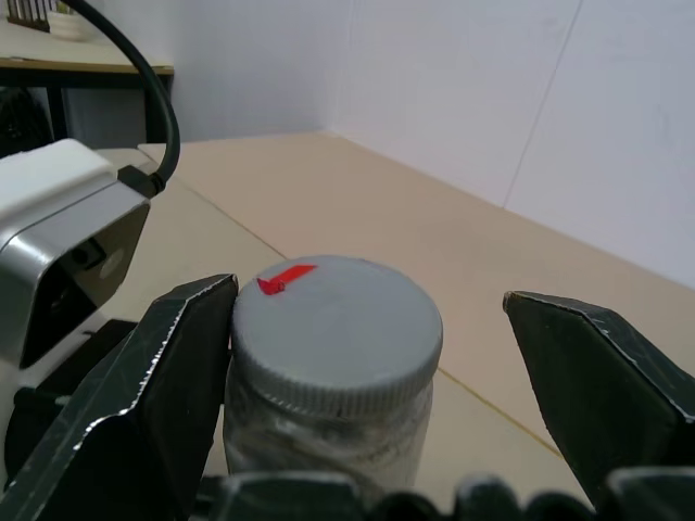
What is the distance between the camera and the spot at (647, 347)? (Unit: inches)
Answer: 2.6 inches
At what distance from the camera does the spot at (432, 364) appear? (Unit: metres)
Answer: 0.082 metres
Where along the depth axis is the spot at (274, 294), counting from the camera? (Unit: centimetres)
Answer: 9.1 centimetres
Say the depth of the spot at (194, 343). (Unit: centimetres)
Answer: 7.2 centimetres
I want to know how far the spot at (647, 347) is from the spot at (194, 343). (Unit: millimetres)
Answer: 73 millimetres
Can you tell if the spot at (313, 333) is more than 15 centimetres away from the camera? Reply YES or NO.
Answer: NO
